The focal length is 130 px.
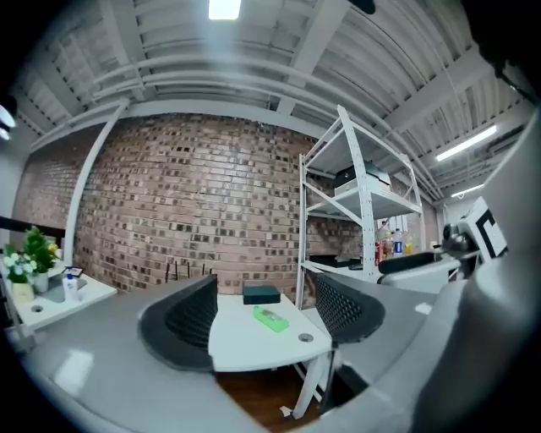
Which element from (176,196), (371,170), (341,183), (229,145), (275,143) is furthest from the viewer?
(275,143)

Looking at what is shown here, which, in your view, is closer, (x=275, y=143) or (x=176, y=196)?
(x=176, y=196)

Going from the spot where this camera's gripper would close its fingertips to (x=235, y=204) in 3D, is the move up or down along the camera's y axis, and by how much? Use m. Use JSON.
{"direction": "up", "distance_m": 0.127}

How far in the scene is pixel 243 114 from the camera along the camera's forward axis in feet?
3.724

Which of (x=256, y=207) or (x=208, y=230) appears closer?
(x=208, y=230)

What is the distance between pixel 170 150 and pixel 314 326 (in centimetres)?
159.1

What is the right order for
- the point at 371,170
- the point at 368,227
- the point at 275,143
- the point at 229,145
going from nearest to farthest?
the point at 368,227 → the point at 371,170 → the point at 229,145 → the point at 275,143

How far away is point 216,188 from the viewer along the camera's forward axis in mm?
935

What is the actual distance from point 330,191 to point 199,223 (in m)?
1.238

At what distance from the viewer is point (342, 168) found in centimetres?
109.8

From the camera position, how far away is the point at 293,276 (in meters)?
0.964

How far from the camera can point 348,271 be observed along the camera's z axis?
0.577 m

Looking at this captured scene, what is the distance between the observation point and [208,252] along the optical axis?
830 mm

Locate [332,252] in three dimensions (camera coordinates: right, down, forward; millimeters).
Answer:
(585, 366, 1112)

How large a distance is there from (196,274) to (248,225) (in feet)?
1.702

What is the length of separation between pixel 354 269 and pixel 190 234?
3.507ft

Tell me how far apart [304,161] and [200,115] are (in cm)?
115.5

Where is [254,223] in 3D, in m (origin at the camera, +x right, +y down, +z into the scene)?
(-0.128, 0.075, 0.963)

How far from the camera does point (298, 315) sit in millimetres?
597

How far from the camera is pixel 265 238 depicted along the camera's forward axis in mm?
965

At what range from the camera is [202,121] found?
1.003 metres

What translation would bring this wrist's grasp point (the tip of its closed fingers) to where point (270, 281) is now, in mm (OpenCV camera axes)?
(-7, 463, 799)

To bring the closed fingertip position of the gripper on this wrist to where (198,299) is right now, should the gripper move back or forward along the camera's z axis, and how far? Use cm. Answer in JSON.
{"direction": "back", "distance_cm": 5.2}

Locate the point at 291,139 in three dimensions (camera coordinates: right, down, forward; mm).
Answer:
(216, -788, 1238)

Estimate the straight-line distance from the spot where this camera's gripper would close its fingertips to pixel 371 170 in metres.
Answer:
0.779

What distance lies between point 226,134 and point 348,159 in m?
1.111
